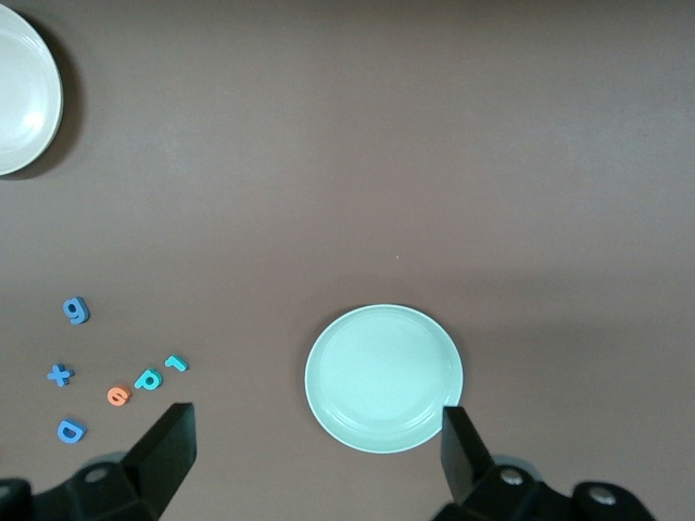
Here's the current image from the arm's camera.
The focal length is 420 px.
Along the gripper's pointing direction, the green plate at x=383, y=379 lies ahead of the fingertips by 15 inches.
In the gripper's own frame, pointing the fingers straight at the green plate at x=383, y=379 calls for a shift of 2 inches to the right and 5 inches down.
